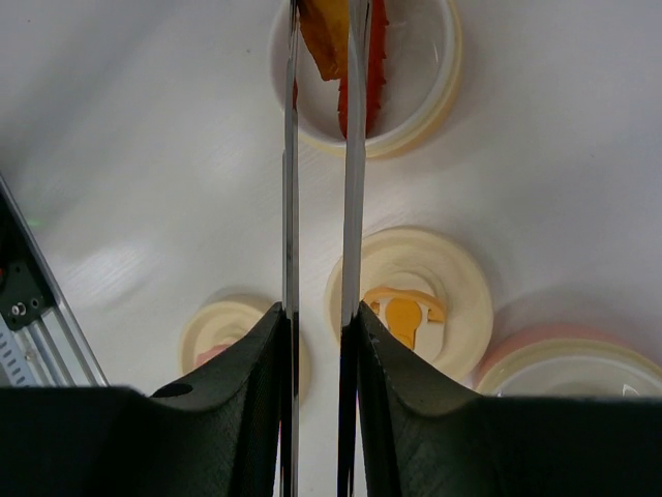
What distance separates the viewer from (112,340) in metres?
0.395

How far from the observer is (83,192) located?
0.385 metres

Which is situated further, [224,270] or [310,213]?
[224,270]

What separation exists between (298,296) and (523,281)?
162 millimetres

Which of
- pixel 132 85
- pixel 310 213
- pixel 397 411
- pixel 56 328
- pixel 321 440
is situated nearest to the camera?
pixel 397 411

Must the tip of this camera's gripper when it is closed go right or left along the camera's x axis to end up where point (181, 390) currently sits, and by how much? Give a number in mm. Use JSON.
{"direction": "left", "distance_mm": 22}

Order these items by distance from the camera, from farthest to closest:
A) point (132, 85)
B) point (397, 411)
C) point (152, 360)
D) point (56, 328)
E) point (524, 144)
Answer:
point (56, 328), point (152, 360), point (132, 85), point (524, 144), point (397, 411)

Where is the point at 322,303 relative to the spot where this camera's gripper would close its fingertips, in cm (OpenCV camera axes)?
(-0.3, 2.0, 16.4)

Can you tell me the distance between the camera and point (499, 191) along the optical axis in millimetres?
261

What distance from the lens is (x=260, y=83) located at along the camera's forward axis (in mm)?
309

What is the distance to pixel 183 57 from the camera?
12.95 inches

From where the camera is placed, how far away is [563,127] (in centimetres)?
24.4

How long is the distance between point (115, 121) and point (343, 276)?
0.254 meters

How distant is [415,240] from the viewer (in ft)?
0.883

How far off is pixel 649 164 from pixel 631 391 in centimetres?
12.9

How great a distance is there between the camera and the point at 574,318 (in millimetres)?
255

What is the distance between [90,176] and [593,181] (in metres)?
0.410

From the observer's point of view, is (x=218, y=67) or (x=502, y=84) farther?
(x=218, y=67)

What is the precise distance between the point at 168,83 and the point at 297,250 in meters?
0.180

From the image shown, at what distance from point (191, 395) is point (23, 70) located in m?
0.474

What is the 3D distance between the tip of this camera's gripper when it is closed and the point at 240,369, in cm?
6.7

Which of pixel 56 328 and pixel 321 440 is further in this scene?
pixel 56 328

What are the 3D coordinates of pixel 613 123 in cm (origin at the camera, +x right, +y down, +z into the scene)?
(16.6, -7.5, 23.5)

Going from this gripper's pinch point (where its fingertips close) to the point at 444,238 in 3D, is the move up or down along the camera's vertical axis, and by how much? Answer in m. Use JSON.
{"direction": "up", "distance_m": 0.029}

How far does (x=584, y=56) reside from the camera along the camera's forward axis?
0.236 m

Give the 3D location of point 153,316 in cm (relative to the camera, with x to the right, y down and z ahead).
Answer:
(-16.4, 5.9, 37.3)

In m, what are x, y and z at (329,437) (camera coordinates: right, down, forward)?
(-0.001, 0.149, 0.326)
